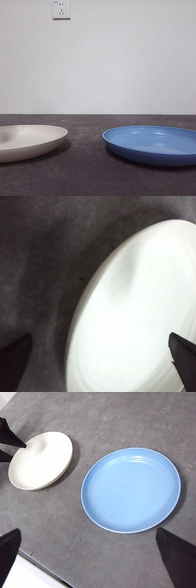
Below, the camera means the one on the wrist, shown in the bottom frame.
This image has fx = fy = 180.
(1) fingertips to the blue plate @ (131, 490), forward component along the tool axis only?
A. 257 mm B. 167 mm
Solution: A
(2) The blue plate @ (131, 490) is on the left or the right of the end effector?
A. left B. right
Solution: B
